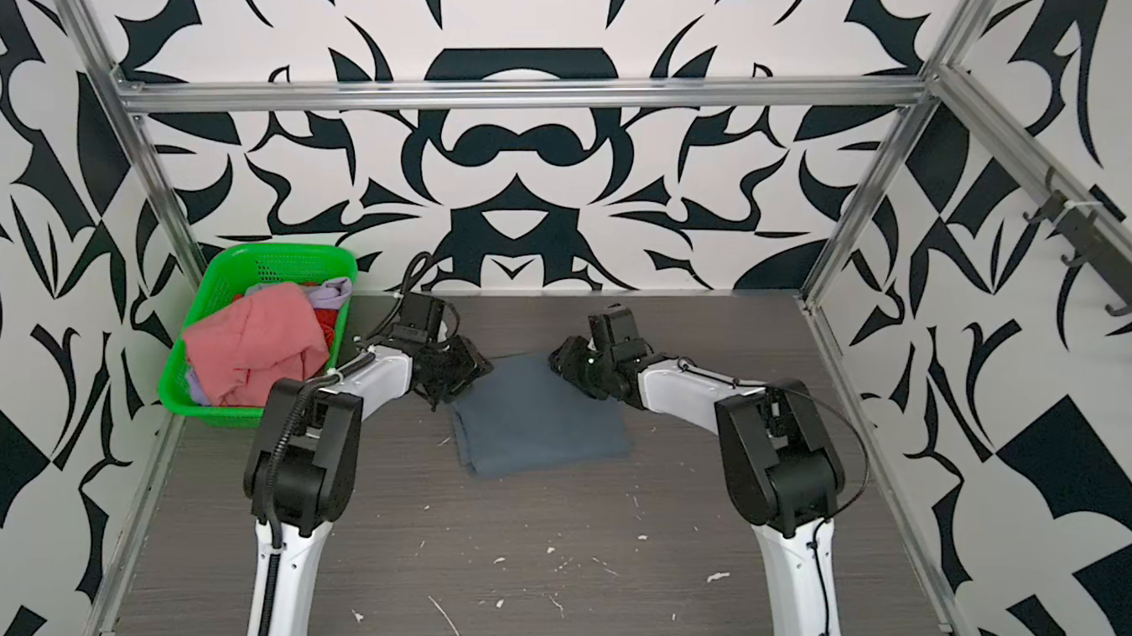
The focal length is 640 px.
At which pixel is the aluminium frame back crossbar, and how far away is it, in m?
(740, 85), 0.979 m
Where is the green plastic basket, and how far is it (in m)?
(236, 268), 1.177 m
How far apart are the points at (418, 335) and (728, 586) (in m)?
0.56
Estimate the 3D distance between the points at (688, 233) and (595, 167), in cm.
23.6
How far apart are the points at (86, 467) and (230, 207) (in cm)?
49.3
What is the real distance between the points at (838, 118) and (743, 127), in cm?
14.6
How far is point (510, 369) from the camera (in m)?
1.06
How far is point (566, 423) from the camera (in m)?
1.02
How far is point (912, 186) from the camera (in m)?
1.00
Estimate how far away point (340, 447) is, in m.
0.61
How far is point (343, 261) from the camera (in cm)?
118.6
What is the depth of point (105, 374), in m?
0.95
